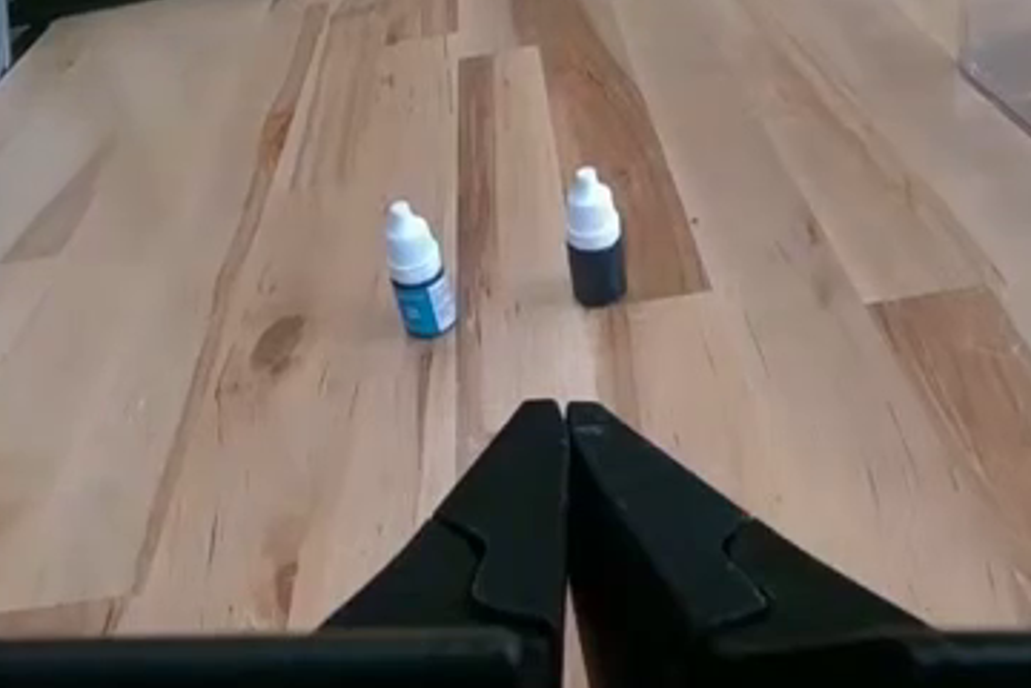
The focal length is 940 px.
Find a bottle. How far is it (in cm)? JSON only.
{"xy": [419, 276], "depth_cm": 31.2}
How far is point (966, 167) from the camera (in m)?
0.344
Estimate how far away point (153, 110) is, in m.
0.540
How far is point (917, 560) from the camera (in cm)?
22.3
